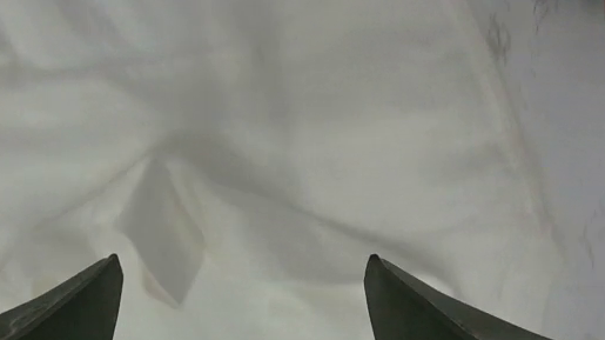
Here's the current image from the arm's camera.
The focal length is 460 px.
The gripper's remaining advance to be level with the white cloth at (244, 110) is 10.6 cm.
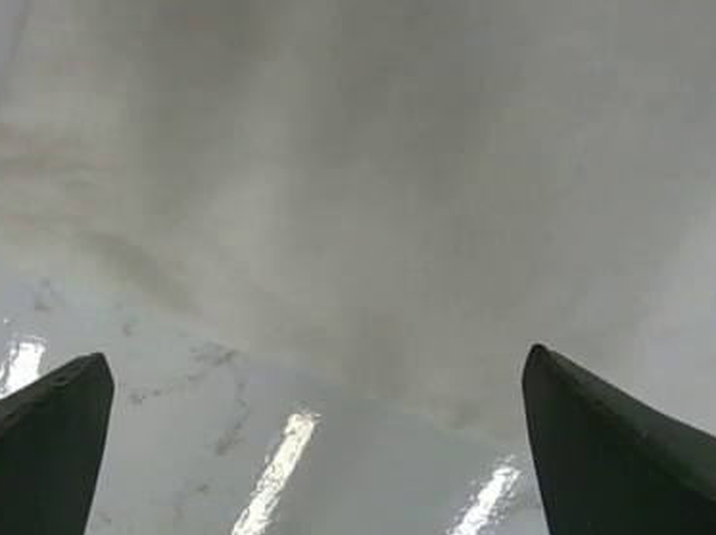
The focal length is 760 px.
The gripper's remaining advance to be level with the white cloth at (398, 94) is 6.5 cm.
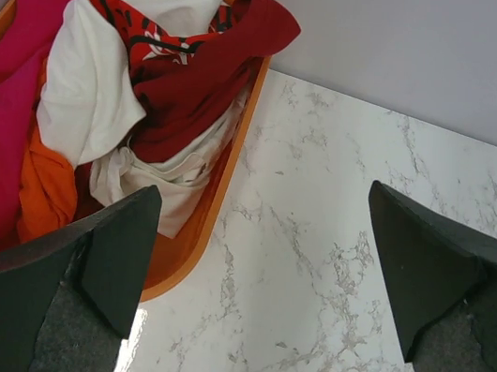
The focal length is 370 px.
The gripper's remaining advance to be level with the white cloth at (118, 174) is 14.1 cm.
